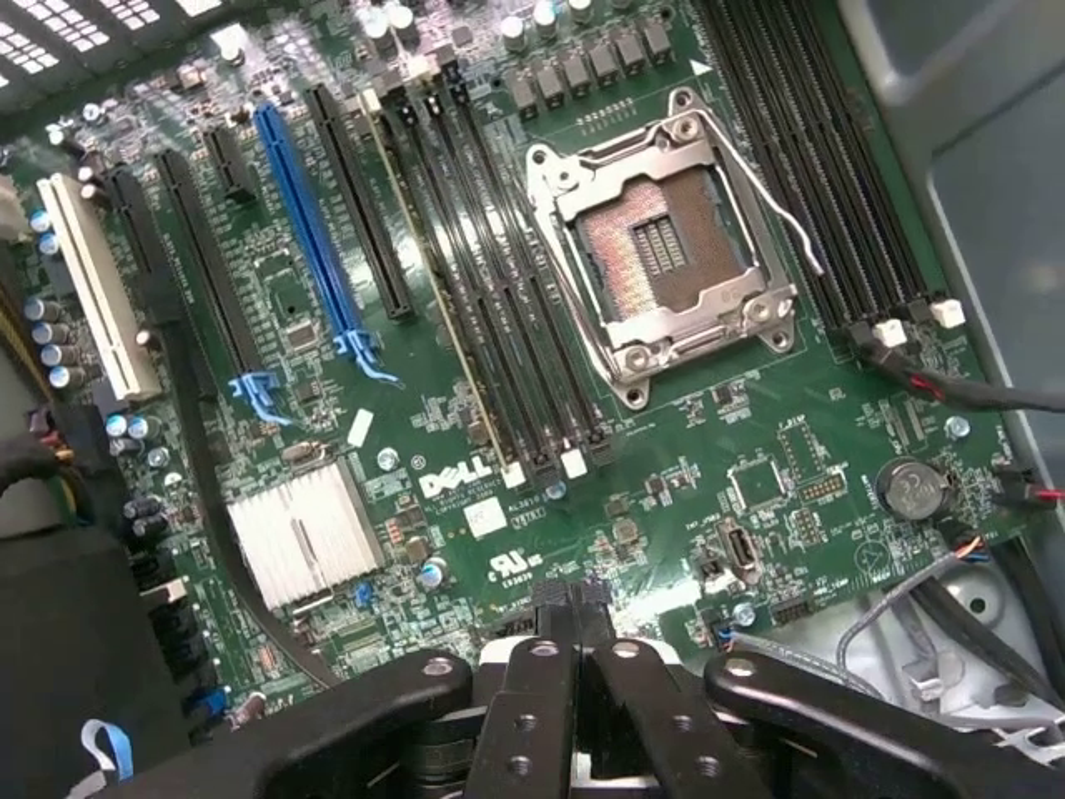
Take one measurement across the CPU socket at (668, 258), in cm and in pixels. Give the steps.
Physical span ≈ 8.4 cm
Opposite edges: (621, 137), (705, 353)
Span in the image = √((705 − 621)² + (353 − 137)²) = 232 px
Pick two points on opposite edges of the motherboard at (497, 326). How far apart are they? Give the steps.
Physical span ≈ 31.1 cm
Opposite edges: (123, 474), (899, 168)
Span in the image = √((899 − 123)² + (474 − 168)²) = 834 px
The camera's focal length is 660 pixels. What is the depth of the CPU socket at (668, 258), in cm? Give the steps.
Depth = focal length × physical span / span in the image = 660 × 8.4 / 232 = 23.9 cm
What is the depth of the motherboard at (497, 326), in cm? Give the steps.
Depth = focal length × physical span / span in the image = 660 × 31.1 / 834 = 24.6 cm
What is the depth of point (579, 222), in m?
0.238
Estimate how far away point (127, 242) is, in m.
0.250
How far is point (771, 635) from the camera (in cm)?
24.2
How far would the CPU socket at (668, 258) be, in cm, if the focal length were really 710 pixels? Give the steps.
Depth = focal length × physical span / span in the image = 710 × 8.4 / 232 = 25.7 cm
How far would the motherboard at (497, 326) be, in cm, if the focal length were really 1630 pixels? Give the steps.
Depth = focal length × physical span / span in the image = 1630 × 31.1 / 834 = 60.8 cm
